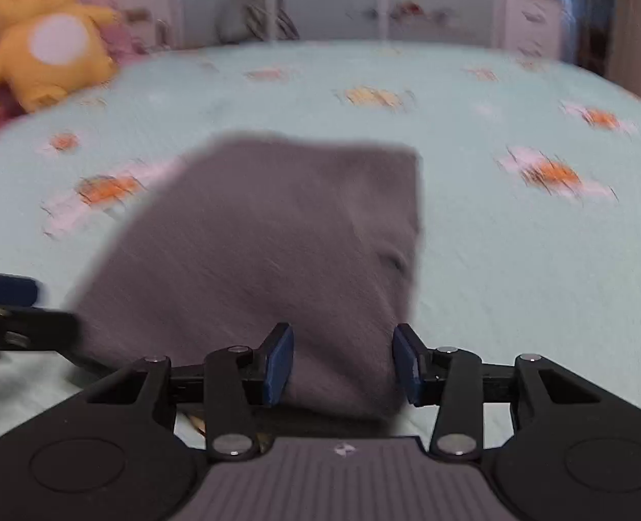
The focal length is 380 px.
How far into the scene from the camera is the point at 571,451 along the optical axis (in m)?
0.049

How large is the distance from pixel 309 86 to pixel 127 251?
0.606m

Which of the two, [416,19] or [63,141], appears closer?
[63,141]

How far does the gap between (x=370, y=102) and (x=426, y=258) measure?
1.334ft

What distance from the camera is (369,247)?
0.535 feet

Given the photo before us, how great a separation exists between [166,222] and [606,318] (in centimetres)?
28.2

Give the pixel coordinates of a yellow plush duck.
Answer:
(46, 34)

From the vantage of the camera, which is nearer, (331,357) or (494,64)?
(331,357)

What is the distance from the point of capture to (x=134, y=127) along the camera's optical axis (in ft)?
1.887

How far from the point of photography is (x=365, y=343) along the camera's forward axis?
0.135m

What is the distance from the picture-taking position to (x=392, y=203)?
213 mm

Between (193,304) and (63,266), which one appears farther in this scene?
(63,266)

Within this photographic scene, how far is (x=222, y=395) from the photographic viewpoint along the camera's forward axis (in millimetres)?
75

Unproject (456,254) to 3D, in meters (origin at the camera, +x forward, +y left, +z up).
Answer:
(0.264, -0.098, 0.004)

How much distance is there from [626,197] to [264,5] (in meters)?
2.256

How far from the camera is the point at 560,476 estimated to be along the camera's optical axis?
4.5cm

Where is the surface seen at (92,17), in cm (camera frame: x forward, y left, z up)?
(97.7, 84.4, 85.1)

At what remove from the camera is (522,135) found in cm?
46.5
